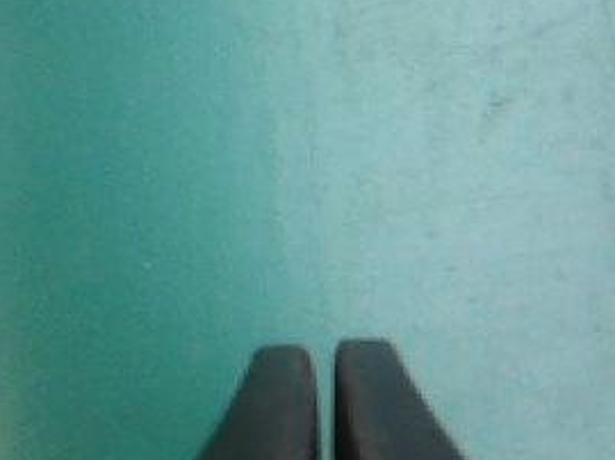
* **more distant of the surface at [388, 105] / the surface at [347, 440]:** the surface at [388, 105]
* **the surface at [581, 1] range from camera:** 285 mm
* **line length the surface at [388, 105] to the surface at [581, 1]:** 58 mm
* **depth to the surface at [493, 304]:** 274 mm
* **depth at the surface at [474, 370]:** 271 mm
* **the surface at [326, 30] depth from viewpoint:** 281 mm
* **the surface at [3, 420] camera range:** 266 mm
